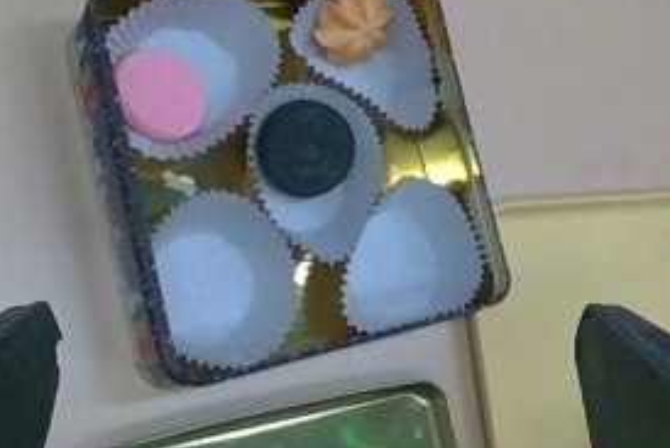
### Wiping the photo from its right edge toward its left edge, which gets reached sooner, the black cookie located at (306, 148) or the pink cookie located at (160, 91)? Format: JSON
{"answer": "the black cookie"}

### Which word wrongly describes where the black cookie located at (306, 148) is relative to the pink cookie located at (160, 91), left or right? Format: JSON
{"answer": "left"}

